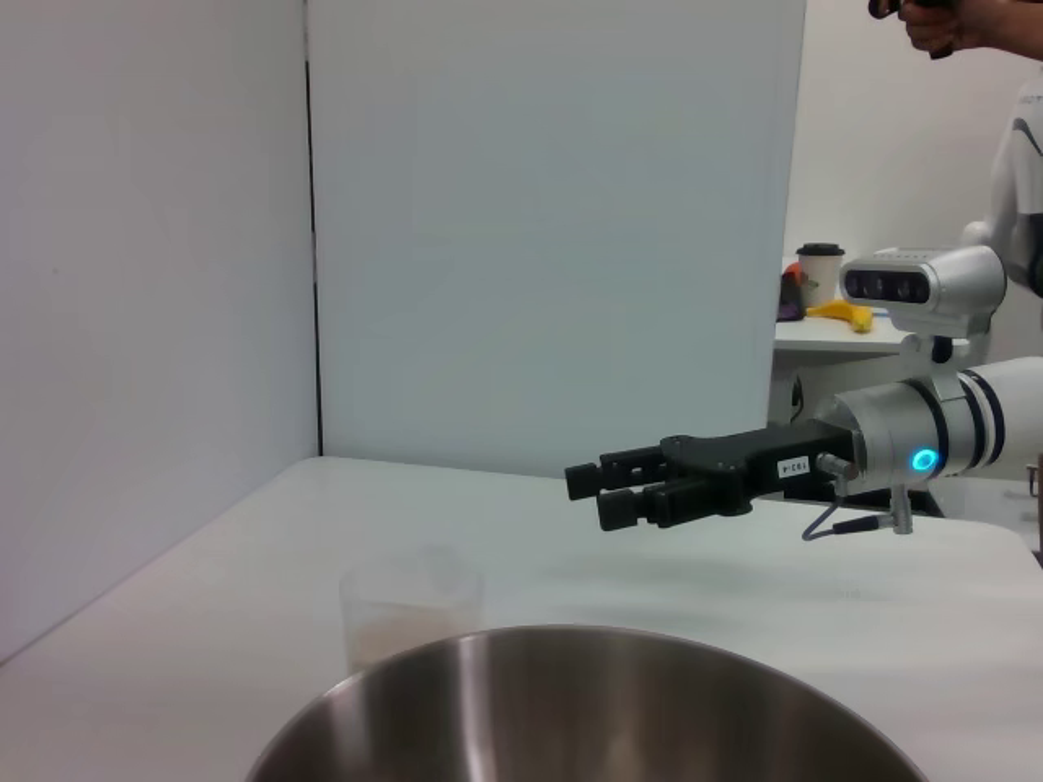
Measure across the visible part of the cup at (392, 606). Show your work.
Physical size ≈ 7.6 cm
Opposite edges: (343, 624), (480, 575)
Size in pixels = √((480 - 343)² + (624 - 575)²) = 145 px
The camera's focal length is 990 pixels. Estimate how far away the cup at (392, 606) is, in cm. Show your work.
Depth = focal length · physical size / size in pixels = 990 · 7.6 / 145 = 51.9 cm
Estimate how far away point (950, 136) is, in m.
2.534
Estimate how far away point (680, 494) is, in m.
0.528
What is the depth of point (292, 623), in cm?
60.8
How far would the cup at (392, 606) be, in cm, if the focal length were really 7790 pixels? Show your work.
Depth = focal length · physical size / size in pixels = 7790 · 7.6 / 145 = 408.3 cm
